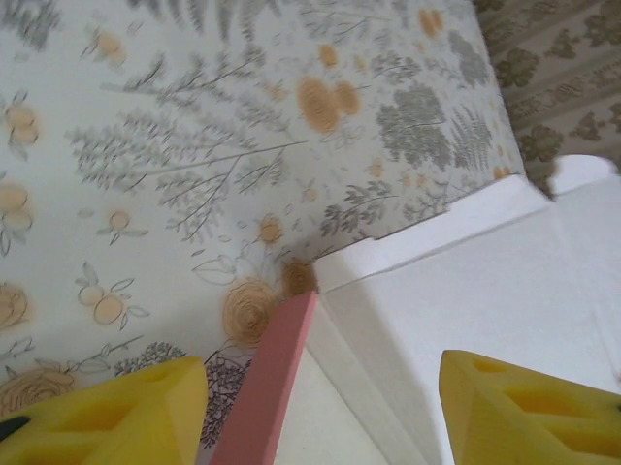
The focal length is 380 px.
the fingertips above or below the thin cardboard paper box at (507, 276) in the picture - below
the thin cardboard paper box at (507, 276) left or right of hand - right
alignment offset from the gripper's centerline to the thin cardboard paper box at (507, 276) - right by 9.5 centimeters, then down by 3.0 centimeters
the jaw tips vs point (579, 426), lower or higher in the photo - higher
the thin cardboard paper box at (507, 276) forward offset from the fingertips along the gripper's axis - 9.1 centimeters
